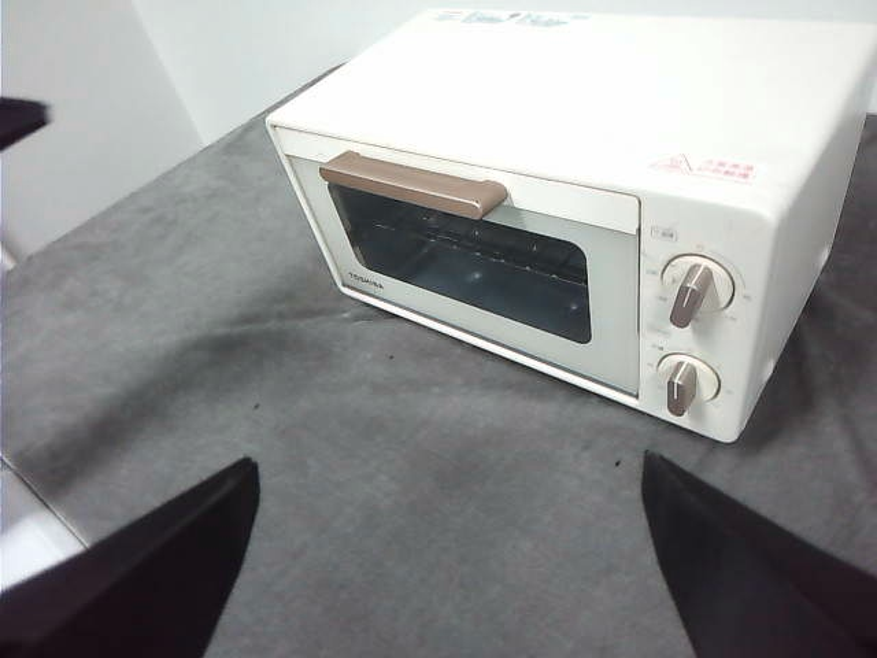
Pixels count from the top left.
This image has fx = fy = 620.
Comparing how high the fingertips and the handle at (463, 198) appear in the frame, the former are lower.
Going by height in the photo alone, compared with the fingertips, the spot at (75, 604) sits lower.
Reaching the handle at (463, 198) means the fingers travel 0.3 inches to the right, 0.4 inches up and 10.4 inches forward.
